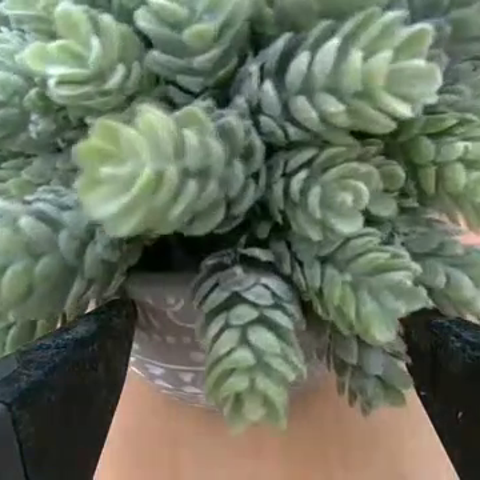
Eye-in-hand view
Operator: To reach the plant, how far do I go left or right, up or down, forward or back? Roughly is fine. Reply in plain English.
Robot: The move is 1 millimetre to the right, 48 millimetres up and 11 millimetres back.
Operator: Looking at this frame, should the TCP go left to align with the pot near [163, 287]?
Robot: Yes.
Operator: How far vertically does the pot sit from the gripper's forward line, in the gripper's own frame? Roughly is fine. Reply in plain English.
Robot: Looks like 8 millimetres up.
